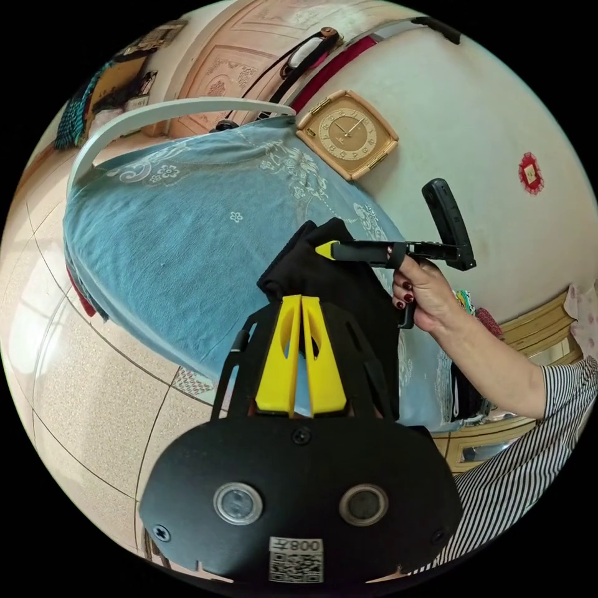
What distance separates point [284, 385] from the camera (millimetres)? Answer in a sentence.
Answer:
In camera coordinates, point [284, 385] has a depth of 67 mm.
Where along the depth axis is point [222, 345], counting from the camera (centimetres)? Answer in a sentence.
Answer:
Looking through the camera, point [222, 345] is about 16.1 cm away.
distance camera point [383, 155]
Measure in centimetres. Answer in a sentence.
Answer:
Point [383, 155] is at a depth of 47.0 cm.
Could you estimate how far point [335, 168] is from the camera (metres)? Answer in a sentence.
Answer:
In camera coordinates, point [335, 168] has a depth of 0.521 m.
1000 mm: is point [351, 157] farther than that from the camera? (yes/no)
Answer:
No.
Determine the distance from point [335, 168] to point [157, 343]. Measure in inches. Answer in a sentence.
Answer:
Measured in 3D, the distance from point [335, 168] to point [157, 343] is 27.8 in.
